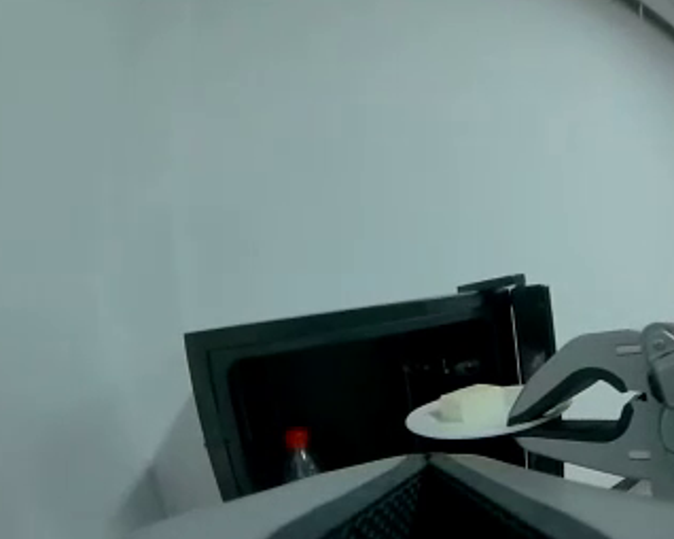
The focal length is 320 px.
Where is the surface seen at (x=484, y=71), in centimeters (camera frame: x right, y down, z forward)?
(45.6, -68.3, 92.0)

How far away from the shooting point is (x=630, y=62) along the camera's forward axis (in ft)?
3.74

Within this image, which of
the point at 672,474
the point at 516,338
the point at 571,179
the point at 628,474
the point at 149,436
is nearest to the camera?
the point at 672,474

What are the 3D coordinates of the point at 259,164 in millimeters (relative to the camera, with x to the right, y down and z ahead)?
(-185, -245, 758)

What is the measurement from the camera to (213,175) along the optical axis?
0.73 meters

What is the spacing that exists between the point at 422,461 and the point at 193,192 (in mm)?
759

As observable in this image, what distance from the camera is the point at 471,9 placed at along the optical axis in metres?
0.96

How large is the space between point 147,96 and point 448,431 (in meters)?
0.94

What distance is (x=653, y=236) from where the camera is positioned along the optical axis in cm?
99.6

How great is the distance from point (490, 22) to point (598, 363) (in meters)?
1.35

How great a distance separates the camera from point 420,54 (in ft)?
2.90

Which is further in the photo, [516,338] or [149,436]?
[149,436]

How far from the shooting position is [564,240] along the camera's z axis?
890mm

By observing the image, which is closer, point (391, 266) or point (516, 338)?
point (516, 338)

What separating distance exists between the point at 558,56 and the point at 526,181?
69.9 cm

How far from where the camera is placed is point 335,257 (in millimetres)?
758

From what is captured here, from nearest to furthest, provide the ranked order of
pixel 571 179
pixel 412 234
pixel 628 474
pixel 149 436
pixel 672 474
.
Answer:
pixel 672 474 < pixel 628 474 < pixel 149 436 < pixel 412 234 < pixel 571 179

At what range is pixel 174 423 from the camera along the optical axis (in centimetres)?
63.3

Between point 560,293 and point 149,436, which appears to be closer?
point 149,436

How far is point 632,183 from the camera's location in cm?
100.1

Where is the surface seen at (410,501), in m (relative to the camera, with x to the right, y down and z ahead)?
(0.019, 0.071, 0.081)

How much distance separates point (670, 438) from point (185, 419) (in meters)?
0.78

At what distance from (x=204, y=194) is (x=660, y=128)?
6.899 feet
